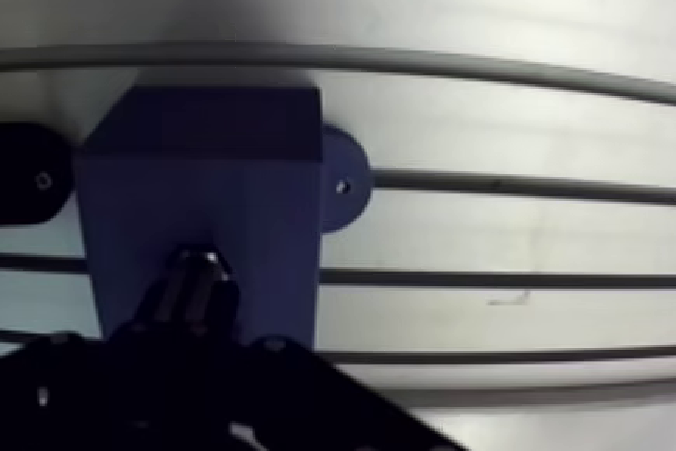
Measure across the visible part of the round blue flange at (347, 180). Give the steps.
Actual size ≈ 3.7 cm
Endpoints: (347, 134), (347, 224)
Size in the image = 224 - 134 = 90 px
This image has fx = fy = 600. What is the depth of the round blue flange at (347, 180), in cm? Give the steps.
Depth = focal length · actual size / size in the image = 600 · 3.7 / 90 = 24.7 cm
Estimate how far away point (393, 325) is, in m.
0.284
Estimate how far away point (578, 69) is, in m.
0.218
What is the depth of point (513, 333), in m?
0.288
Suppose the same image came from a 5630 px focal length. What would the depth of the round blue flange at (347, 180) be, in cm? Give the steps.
Depth = focal length · actual size / size in the image = 5630 · 3.7 / 90 = 231.5 cm
